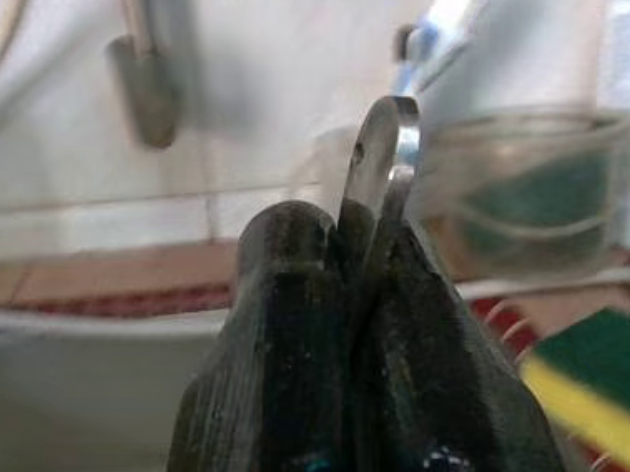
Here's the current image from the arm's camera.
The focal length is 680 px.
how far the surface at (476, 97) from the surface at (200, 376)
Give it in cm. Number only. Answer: 43.8
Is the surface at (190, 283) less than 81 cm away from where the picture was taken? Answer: Yes
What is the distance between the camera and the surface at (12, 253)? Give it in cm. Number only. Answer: 47.9
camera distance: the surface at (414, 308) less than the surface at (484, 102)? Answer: Yes
